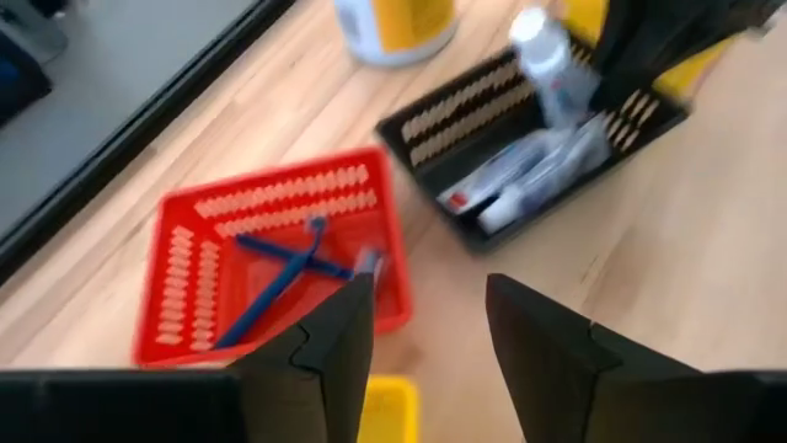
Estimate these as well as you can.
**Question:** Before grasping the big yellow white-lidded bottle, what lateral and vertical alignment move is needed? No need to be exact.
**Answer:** That's 0 in to the left and 4 in up.

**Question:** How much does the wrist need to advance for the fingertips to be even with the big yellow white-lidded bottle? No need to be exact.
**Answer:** About 10 in, forward only.

